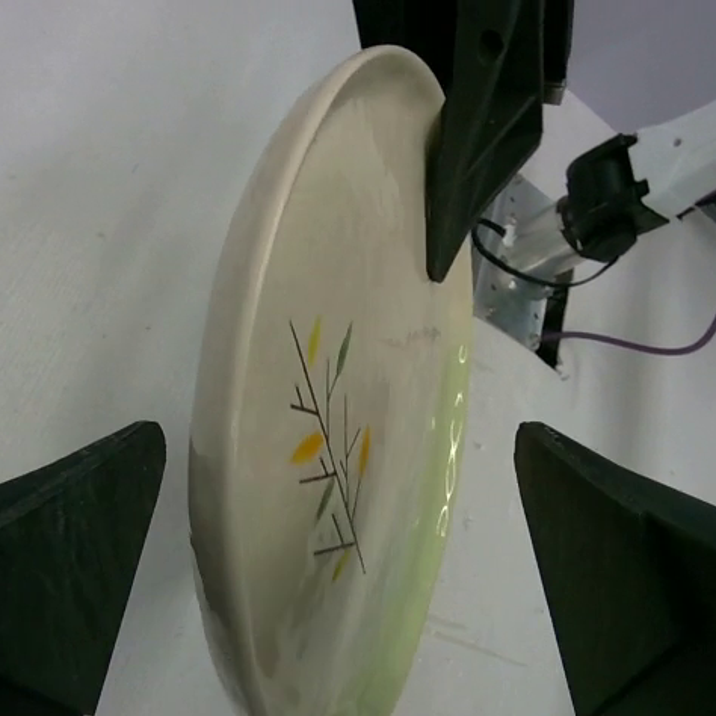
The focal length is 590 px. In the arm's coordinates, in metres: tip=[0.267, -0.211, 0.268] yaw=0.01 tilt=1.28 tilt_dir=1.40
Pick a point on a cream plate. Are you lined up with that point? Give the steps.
Cream plate: at (328, 423)
Where the gripper would land, going straight down: (319, 443)
Error right in the picture ≈ 0.005 m
Error up in the picture ≈ 0.007 m
Picture right, in the arm's axes = (cos(yaw), sin(yaw)) = (cos(0.01), sin(0.01)) = (1.000, 0.010)
Picture up, in the arm's axes = (-sin(yaw), cos(yaw)) = (-0.010, 1.000)
Move = error right · picture right + error up · picture up = 0.005 · (1.000, 0.010) + 0.007 · (-0.010, 1.000) = (0.005, 0.007) m
Goal = tip + move = (0.267, -0.211) + (0.005, 0.007) = (0.272, -0.204) m
Length of the move = √(0.005² + 0.007²) = 0.009 m
Lined up (within 0.02 m)? 0.009 < 0.02, so yes
